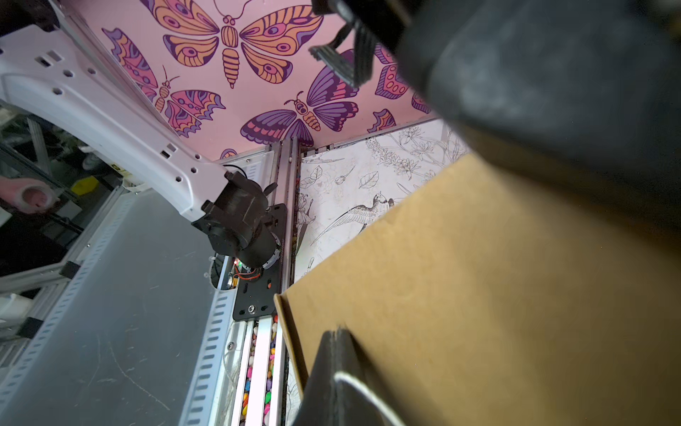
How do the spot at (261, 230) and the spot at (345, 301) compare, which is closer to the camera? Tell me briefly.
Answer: The spot at (345, 301) is closer to the camera.
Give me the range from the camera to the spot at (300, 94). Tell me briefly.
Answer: About 21.2 inches.
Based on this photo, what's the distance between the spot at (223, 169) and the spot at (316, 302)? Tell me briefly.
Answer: Around 9.7 inches, point to point.
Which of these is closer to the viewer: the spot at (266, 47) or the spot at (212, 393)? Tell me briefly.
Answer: The spot at (212, 393), it seems.
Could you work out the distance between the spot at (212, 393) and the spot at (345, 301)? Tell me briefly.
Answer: Around 12.9 inches.
